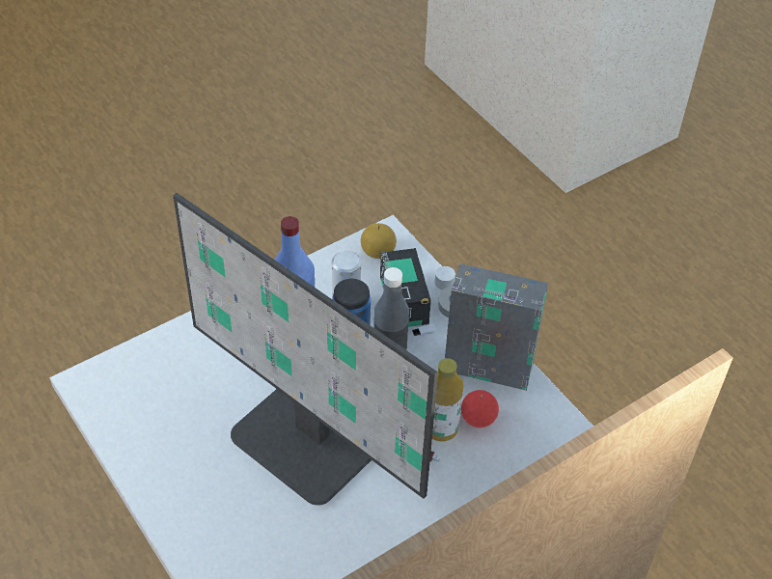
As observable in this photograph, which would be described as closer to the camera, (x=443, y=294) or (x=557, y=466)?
(x=557, y=466)

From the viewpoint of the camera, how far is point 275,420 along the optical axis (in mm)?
2046

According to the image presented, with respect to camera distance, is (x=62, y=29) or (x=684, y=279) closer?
(x=684, y=279)

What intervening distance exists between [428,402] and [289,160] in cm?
225.1

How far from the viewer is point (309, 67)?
4116 mm

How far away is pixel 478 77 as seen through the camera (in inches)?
152.65

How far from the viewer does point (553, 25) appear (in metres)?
3.417

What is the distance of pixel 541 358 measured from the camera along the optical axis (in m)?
3.303

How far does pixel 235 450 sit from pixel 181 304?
1442mm

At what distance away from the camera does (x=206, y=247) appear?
184.3 centimetres

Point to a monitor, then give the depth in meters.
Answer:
(307, 368), 1.852 meters

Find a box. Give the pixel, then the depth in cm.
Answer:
[410,283], 217.8 cm

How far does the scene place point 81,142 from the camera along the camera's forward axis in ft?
12.593

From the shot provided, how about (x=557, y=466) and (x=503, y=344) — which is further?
(x=503, y=344)

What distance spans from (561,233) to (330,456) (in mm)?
1797

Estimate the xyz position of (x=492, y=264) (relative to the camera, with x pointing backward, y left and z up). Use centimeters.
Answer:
(-352.9, -31.6, 7.3)

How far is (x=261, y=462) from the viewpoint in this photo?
1.991 m

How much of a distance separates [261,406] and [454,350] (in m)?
0.350

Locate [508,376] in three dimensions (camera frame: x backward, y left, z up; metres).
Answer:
(-2.096, -0.215, -0.154)
